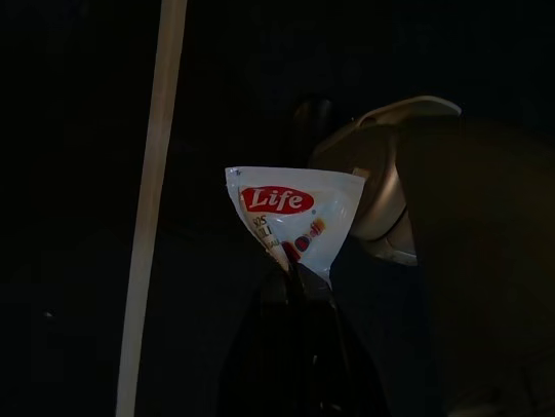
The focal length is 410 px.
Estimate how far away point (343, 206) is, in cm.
11.5
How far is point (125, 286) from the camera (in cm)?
68.0
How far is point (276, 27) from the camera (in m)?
0.591
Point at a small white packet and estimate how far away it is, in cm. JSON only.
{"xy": [298, 211], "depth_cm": 11.1}
